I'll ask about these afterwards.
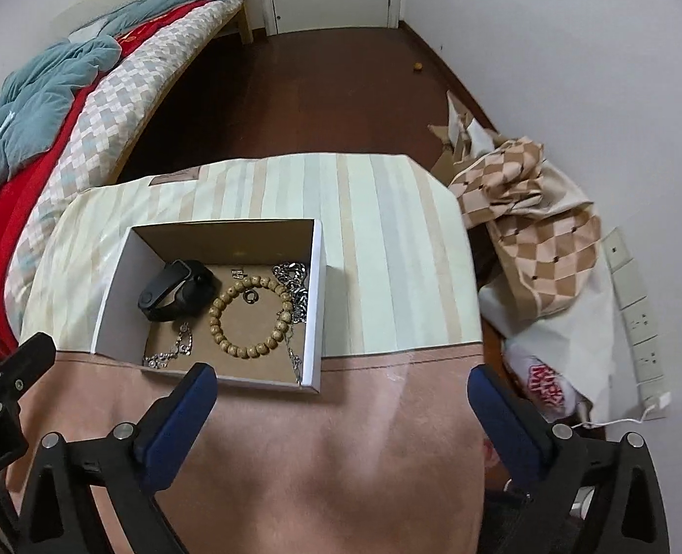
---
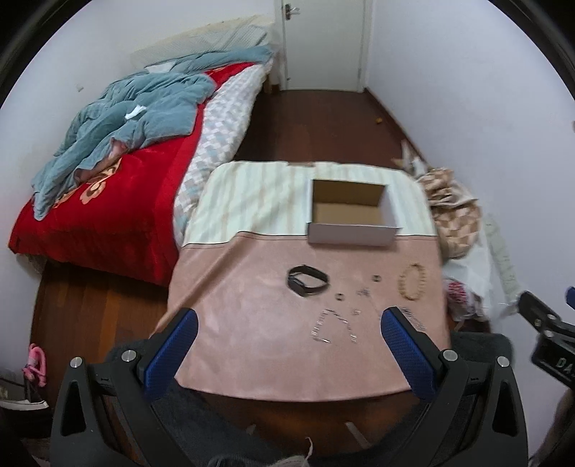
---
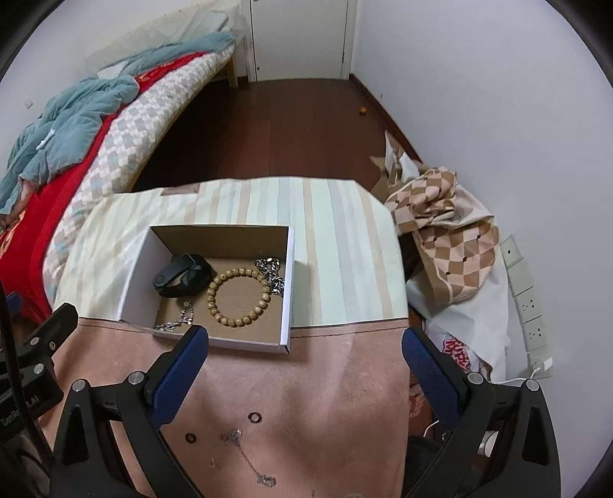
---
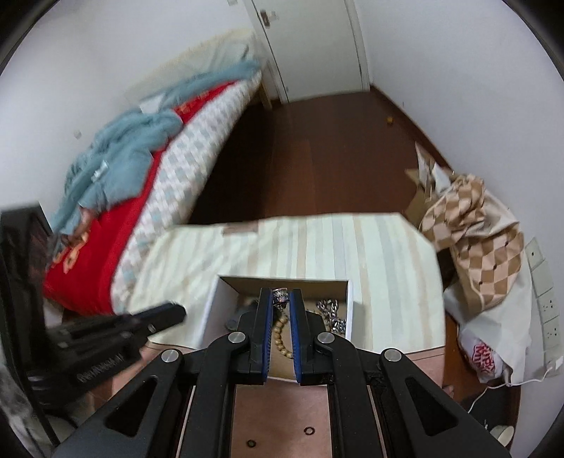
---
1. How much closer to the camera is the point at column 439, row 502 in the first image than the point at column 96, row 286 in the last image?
20.0 cm
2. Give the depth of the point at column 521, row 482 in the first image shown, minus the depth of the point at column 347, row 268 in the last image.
-25.7 cm
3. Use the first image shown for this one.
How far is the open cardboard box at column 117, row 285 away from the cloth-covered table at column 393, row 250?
25.7 cm
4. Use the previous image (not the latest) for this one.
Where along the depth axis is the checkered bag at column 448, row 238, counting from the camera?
61.5 cm
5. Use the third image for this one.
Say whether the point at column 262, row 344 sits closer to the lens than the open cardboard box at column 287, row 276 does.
yes
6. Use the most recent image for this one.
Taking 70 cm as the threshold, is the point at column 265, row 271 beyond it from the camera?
no
